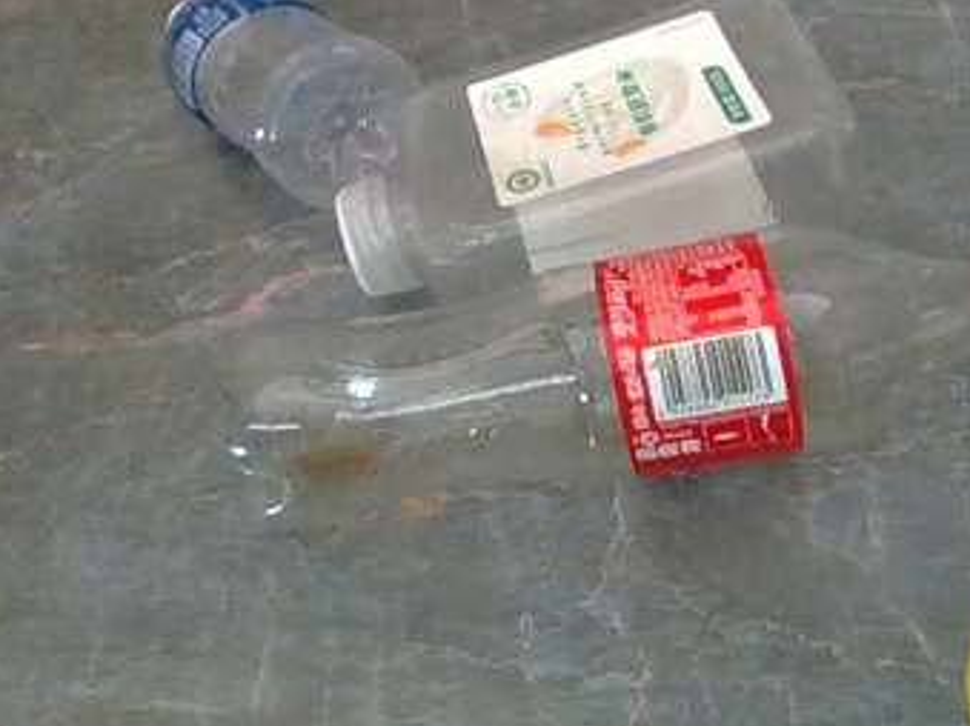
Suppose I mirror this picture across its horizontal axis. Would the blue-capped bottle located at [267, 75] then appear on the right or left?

left

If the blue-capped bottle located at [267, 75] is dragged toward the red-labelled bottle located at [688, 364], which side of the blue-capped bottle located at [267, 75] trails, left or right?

left

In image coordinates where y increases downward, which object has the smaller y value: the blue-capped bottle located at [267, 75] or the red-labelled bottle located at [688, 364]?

the blue-capped bottle

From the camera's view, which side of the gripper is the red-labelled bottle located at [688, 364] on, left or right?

right

